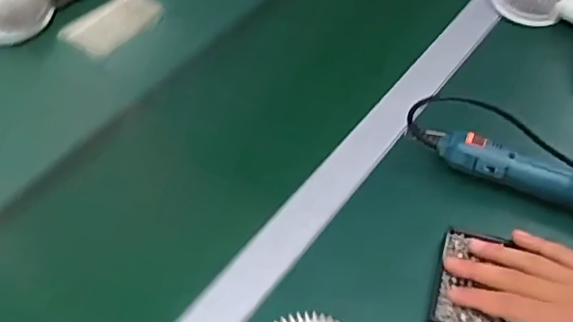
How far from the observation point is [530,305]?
43.1 cm

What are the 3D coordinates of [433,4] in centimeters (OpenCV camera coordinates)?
(25.6, -27.2, 103.5)

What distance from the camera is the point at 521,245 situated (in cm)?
47.8

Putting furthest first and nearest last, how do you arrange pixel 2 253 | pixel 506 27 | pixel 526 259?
pixel 506 27 > pixel 2 253 > pixel 526 259

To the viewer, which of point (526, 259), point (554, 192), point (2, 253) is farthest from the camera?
point (2, 253)

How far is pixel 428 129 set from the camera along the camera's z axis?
0.563 metres

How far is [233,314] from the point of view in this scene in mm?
505

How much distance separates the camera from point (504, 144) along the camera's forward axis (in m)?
0.537

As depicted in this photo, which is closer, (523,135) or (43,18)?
(523,135)

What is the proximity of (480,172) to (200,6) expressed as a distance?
91.5cm

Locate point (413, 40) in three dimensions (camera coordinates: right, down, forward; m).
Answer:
(0.225, -0.212, 1.055)

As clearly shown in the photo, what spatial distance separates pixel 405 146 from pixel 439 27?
1.886ft

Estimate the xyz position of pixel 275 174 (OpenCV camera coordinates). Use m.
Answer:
(-0.021, 0.027, 1.178)

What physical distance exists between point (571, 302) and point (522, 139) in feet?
0.537

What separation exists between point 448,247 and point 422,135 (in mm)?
118

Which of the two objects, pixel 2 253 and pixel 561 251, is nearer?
pixel 561 251

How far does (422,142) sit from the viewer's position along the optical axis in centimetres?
56.5

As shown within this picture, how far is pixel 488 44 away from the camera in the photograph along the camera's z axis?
0.676 meters

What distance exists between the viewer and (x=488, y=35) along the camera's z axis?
68.0 centimetres

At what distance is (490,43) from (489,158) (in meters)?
0.201

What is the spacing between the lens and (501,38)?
0.678 metres

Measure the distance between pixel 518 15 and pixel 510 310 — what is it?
1.245ft

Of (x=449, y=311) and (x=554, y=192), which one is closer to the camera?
(x=449, y=311)
